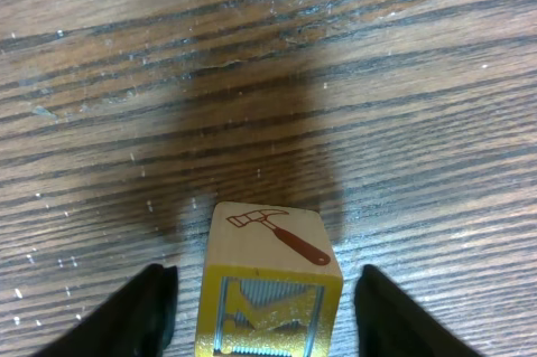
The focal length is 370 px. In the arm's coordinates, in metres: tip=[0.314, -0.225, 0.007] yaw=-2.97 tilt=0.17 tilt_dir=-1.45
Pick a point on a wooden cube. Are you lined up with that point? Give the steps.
Wooden cube: at (269, 279)
Where the gripper would land: (249, 284)
Offset right in the picture ≈ 0.004 m
Offset up in the picture ≈ 0.012 m
Picture right, in the arm's axes = (cos(yaw), sin(yaw)) = (cos(-2.97), sin(-2.97)) = (-0.985, -0.171)
Picture up, in the arm's axes = (-sin(yaw), cos(yaw)) = (0.171, -0.985)
Move = offset right · picture right + offset up · picture up = 0.004 · (-0.985, -0.171) + 0.012 · (0.171, -0.985) = (-0.002, -0.013) m
New position = tip + move = (0.314, -0.225) + (-0.002, -0.013) = (0.312, -0.238) m
Length of the move = √((-0.002)² + (-0.013)²) = 0.013 m
Lined up (within 0.02 m)? 0.013 < 0.02, so yes
